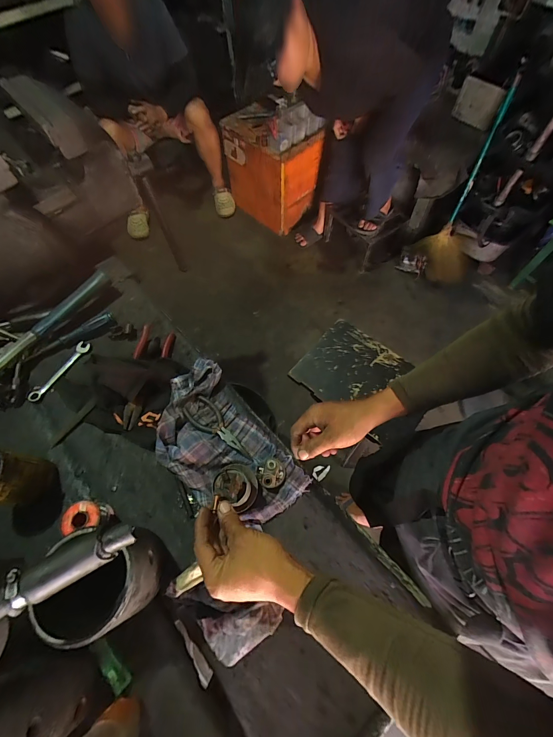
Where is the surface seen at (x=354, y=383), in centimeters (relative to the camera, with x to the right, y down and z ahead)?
(23.7, 4.6, 93.2)

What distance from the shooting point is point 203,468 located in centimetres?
52.0

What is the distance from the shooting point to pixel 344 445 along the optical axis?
43.7cm

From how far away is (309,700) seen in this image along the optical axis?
0.388 meters

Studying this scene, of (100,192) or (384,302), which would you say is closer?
(100,192)

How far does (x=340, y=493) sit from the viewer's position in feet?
4.196

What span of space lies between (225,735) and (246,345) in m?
1.557

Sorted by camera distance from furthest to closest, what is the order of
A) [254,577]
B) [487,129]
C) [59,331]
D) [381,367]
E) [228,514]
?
[487,129] → [381,367] → [59,331] → [228,514] → [254,577]

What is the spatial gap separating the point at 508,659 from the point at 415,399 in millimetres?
339

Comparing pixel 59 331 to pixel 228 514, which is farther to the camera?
pixel 59 331

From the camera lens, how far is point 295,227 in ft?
6.926

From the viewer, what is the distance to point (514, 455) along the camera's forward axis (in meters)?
0.286

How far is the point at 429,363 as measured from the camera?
426 mm

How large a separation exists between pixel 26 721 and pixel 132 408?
37.2cm

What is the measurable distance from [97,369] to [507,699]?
2.037 ft

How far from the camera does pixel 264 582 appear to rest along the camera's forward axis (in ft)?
1.086

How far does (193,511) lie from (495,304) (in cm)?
186.8

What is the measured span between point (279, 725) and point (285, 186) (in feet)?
6.828

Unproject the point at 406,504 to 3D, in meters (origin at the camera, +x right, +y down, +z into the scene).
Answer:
(0.189, 0.198, 0.444)

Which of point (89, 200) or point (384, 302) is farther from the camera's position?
point (384, 302)

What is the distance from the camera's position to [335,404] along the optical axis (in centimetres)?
45.0

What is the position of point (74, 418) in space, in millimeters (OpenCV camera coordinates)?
(-374, 92, 566)

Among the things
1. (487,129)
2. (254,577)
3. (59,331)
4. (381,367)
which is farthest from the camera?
(487,129)
